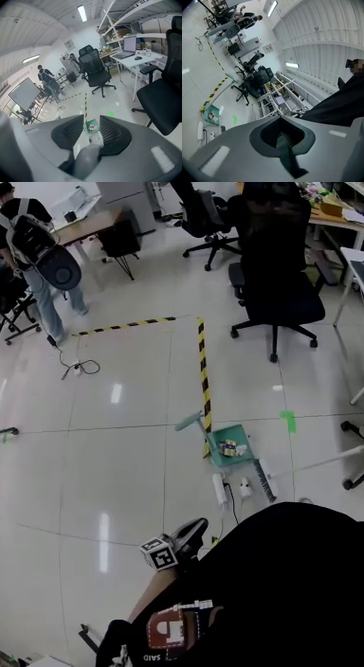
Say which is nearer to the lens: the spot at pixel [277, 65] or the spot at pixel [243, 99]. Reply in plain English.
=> Going with the spot at pixel [243, 99].
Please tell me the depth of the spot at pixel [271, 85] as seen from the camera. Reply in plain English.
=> 11.0 ft.
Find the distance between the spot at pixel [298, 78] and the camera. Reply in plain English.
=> Roughly 11.3 ft.
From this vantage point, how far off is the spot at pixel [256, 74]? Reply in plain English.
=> The spot at pixel [256, 74] sits about 5.0 ft away.
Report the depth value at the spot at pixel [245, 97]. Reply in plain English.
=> Estimated at 4.9 ft.
